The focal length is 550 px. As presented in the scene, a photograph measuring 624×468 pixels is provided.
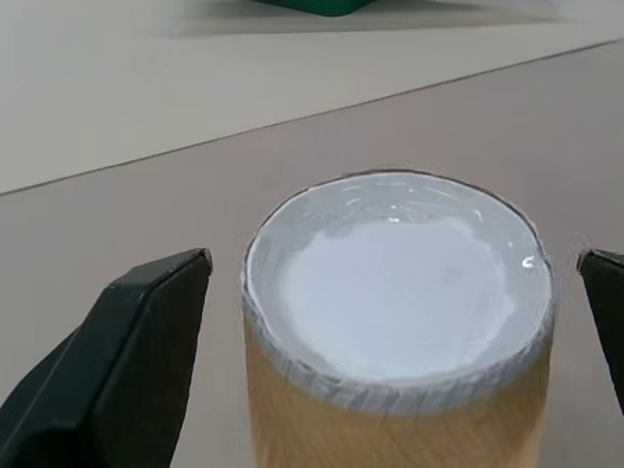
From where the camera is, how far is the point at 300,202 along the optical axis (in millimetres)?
98

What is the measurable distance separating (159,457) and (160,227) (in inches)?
5.99

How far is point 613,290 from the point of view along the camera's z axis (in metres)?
0.084

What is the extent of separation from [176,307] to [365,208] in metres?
0.036

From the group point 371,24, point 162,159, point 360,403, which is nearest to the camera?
point 360,403

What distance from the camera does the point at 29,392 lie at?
6.3cm

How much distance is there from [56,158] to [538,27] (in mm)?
313

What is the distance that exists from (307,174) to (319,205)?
14.8cm

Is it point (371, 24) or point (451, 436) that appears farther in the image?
point (371, 24)

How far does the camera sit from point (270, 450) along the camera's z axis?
94 millimetres

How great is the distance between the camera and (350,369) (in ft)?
0.249

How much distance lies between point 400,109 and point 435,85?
0.036m

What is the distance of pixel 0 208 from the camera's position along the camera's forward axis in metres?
0.240

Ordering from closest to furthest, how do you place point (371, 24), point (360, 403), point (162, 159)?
1. point (360, 403)
2. point (162, 159)
3. point (371, 24)

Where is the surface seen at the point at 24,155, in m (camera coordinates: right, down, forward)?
(-0.141, -0.039, 0.277)

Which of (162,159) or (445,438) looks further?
(162,159)

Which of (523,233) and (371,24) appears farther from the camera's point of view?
(371,24)

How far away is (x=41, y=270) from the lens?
0.205 metres

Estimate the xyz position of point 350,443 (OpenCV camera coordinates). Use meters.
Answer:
(0.006, 0.031, 0.081)

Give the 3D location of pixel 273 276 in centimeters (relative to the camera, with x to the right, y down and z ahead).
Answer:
(-0.6, 0.7, 8.7)

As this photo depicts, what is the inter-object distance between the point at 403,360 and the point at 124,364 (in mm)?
36

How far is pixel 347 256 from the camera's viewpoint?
91 millimetres

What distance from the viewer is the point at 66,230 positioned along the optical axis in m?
0.224
